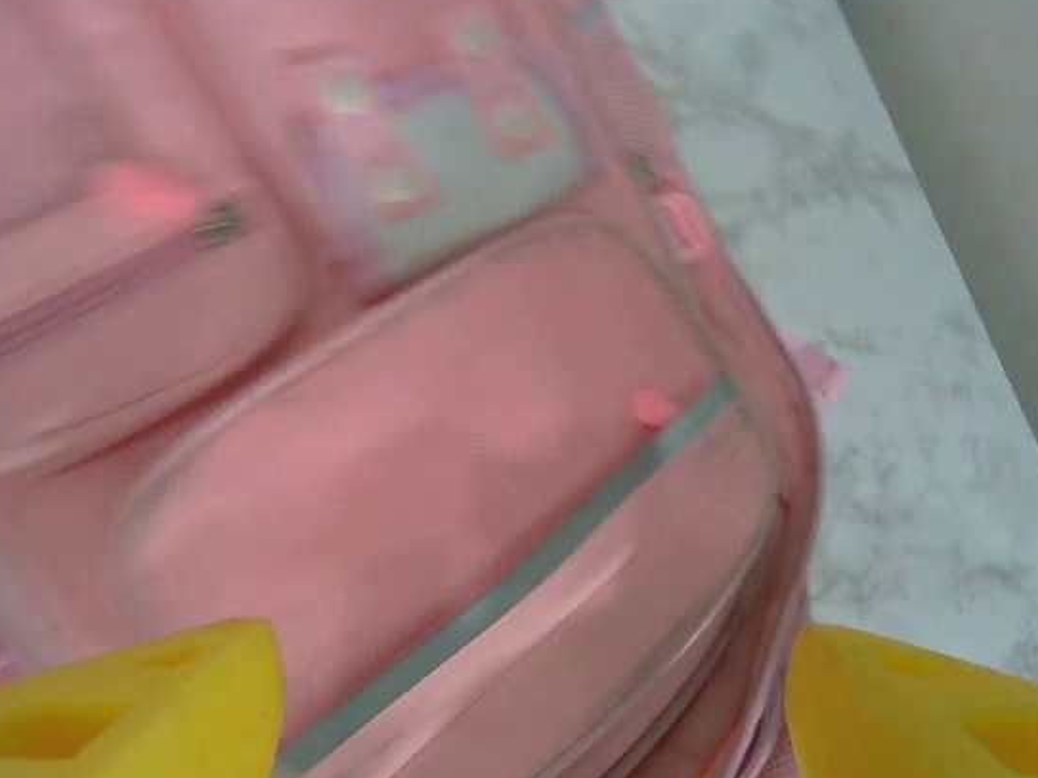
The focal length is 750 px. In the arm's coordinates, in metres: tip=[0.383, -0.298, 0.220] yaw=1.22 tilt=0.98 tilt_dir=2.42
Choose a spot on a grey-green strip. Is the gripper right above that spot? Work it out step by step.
Grey-green strip: at (346, 719)
Where the gripper would land: (314, 688)
Gap right in the image ≈ 0.010 m
Gap up in the image ≈ -0.008 m
Image right, in the arm's axes = (cos(yaw), sin(yaw)) = (cos(1.22), sin(1.22)) = (0.344, 0.939)
Image up, in the arm's axes = (-sin(yaw), cos(yaw)) = (-0.939, 0.344)
Move = gap right · image right + gap up · image up = 0.010 · (0.344, 0.939) + (-0.008) · (-0.939, 0.344) = (0.011, 0.007) m
New position = tip + move = (0.383, -0.298) + (0.011, 0.007) = (0.394, -0.291) m
Distance to move = √(0.011² + 0.007²) = 0.013 m
Lined up (within 0.02 m)? 0.013 < 0.02, so yes
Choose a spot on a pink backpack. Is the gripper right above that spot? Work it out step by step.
Pink backpack: at (343, 325)
Where the gripper would land: (314, 688)
Gap right in the image ≈ -0.001 m
Gap up in the image ≈ 0.114 m
Image right, in the arm's axes = (cos(yaw), sin(yaw)) = (cos(1.22), sin(1.22)) = (0.344, 0.939)
Image up, in the arm's axes = (-sin(yaw), cos(yaw)) = (-0.939, 0.344)
Move = gap right · image right + gap up · image up = -0.001 · (0.344, 0.939) + 0.114 · (-0.939, 0.344) = (-0.107, 0.038) m
New position = tip + move = (0.383, -0.298) + (-0.107, 0.038) = (0.276, -0.260) m
Distance to move = √((-0.107)² + 0.038²) = 0.114 m
Lined up (within 0.02 m)? 0.114 ≥ 0.02, so no
